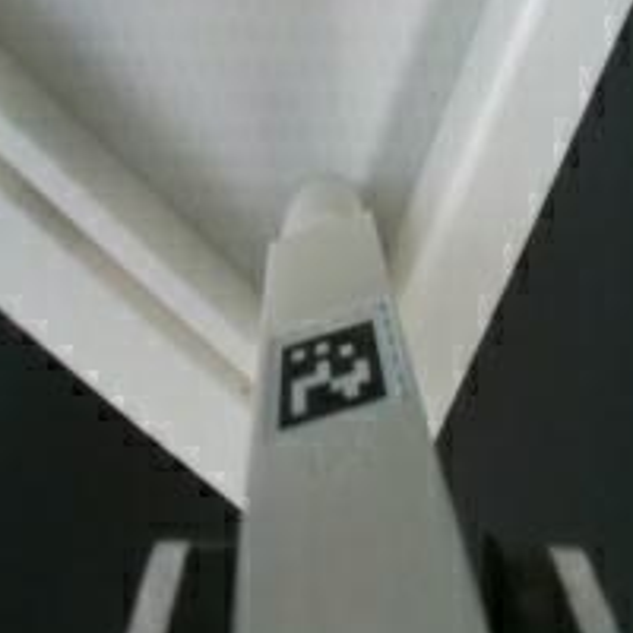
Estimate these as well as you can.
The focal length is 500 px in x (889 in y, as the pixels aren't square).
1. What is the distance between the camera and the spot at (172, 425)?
157 millimetres
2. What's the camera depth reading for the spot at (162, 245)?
150 millimetres
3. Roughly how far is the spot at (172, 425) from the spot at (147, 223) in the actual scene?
36 millimetres
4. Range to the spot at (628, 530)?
209 millimetres
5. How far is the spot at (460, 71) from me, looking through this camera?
160 millimetres
